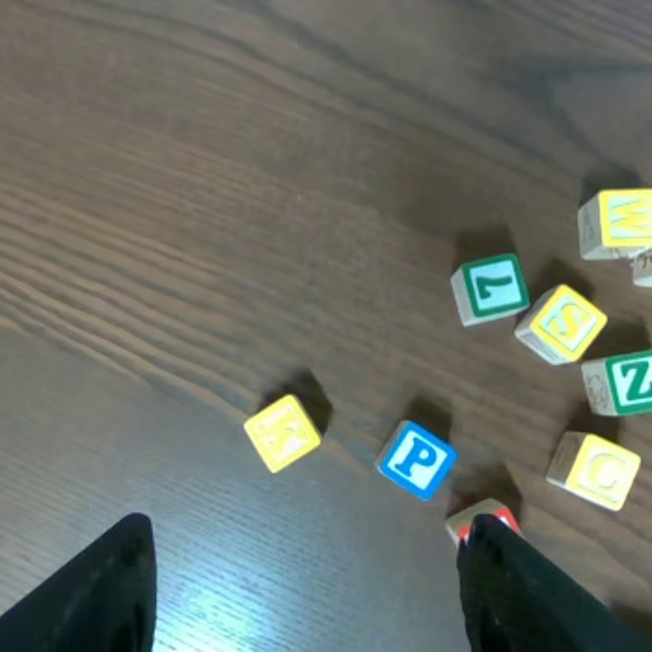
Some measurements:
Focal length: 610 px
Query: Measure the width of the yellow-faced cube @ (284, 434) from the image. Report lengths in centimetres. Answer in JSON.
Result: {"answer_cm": 3.1}
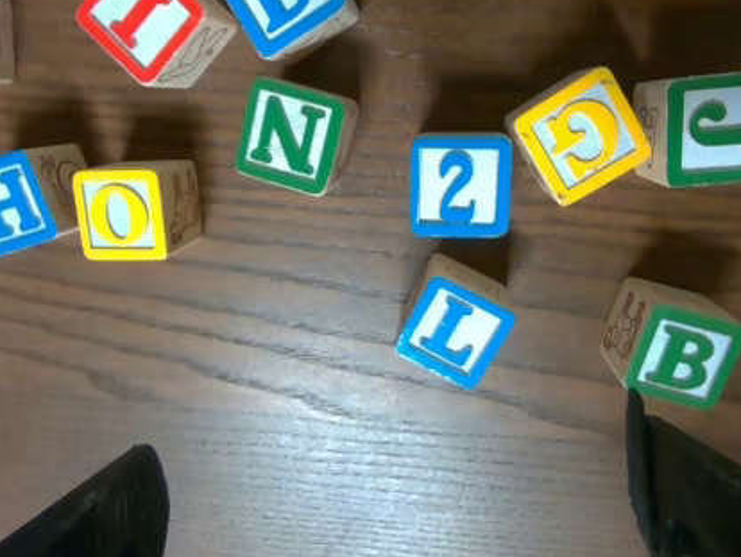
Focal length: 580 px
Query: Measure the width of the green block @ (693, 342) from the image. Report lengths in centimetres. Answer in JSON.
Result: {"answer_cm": 3.0}
